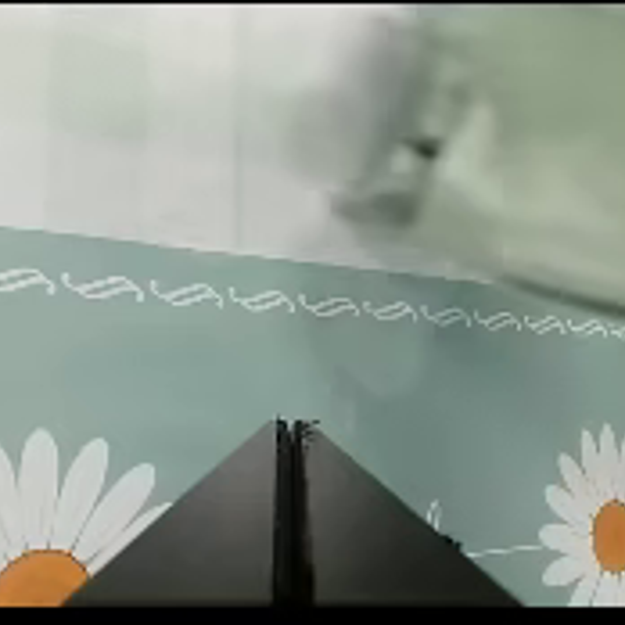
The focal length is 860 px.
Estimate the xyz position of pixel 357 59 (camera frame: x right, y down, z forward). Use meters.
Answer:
(0.021, -0.120, 0.409)

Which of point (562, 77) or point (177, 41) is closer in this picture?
point (177, 41)

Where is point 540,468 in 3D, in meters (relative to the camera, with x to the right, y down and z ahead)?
(0.118, 0.081, 0.446)

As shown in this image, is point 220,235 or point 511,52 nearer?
point 220,235

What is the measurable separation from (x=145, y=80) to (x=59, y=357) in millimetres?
117

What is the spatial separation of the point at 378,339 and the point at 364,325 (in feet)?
0.033

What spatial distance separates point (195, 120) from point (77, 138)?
0.052 meters

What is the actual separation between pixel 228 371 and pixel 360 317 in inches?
2.89

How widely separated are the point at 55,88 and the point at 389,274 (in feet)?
0.556

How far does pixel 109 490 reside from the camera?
0.314 m

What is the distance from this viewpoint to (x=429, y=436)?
15.97 inches

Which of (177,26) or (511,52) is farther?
(511,52)

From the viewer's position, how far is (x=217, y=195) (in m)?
0.357

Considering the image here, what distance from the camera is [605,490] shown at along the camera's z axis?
472mm

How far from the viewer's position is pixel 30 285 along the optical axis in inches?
12.16

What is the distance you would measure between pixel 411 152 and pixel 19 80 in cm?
18.8

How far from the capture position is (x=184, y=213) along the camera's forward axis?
1.141ft

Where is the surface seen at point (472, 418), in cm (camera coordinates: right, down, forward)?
(7.8, 5.2, 42.3)

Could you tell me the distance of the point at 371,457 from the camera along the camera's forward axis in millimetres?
385

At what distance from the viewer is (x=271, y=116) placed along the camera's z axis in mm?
377

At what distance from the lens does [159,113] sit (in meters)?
0.347
